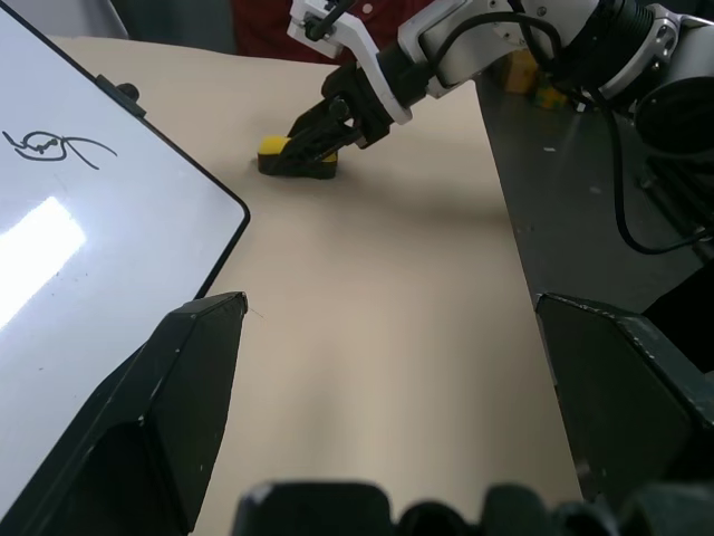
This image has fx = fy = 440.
<question>Could you estimate how far the point at (148, 478) is from the camera?</question>
<answer>In camera coordinates, the point at (148, 478) has a depth of 6.3 cm.</answer>
<question>the depth at the point at (140, 212)?</question>
<answer>The camera depth at the point at (140, 212) is 25.2 cm.</answer>
<question>What's the spatial distance between the point at (148, 478) and the point at (242, 192)?</question>
<answer>The distance separating the point at (148, 478) and the point at (242, 192) is roughly 31.3 cm.</answer>
<question>When you look at this photo, can you tell me which of the two, the point at (29, 64) or the point at (242, 192), is positioned farther away from the camera that took it?</question>
<answer>Depth comparison of the point at (29, 64) and the point at (242, 192): the farther is the point at (242, 192).</answer>
